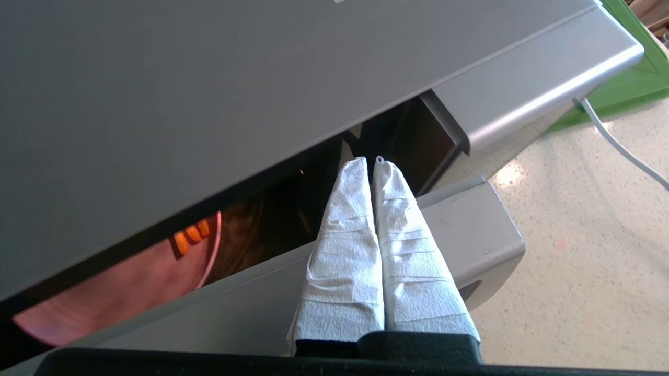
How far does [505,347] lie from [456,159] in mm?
330

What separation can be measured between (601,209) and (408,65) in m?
0.424

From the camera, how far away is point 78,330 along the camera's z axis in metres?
0.300

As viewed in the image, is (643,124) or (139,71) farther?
(643,124)

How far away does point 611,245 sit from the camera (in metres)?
0.400

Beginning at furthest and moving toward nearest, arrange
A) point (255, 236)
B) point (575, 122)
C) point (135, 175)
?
point (575, 122)
point (255, 236)
point (135, 175)

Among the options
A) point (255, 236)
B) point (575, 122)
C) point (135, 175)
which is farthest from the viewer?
point (575, 122)

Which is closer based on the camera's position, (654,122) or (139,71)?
(139,71)

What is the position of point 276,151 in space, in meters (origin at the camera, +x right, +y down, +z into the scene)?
(-0.021, -0.013, 0.115)

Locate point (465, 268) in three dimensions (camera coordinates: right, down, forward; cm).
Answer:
(4.3, 2.7, 11.3)

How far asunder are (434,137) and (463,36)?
0.134 ft

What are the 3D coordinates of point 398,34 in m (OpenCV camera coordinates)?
(0.024, -0.060, 0.130)

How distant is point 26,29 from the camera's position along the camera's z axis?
137 mm

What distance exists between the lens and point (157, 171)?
113mm

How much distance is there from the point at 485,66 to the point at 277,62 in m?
0.077

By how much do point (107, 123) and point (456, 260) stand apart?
0.435 feet

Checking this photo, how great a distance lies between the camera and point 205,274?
0.326m

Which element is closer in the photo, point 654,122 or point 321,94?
point 321,94

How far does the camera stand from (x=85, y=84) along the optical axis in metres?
0.127

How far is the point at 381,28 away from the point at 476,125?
54mm

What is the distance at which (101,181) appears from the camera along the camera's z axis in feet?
0.368

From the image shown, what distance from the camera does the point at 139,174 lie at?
0.113 meters

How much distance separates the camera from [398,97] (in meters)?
0.120
